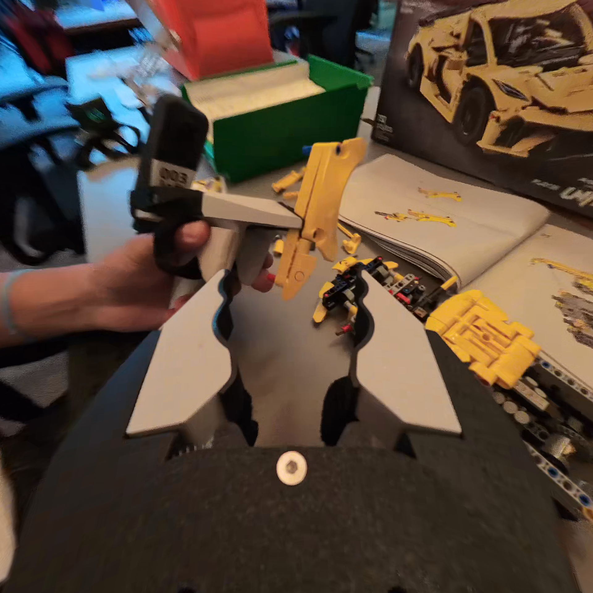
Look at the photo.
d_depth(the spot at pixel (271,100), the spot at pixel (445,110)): 0.137 m.
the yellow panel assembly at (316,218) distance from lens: 0.141 m.
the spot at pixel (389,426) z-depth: 0.064 m.
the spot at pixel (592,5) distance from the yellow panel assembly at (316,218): 0.388 m.
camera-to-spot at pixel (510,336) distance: 0.173 m.
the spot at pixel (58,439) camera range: 0.260 m.
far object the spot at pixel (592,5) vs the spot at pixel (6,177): The spot at pixel (6,177).
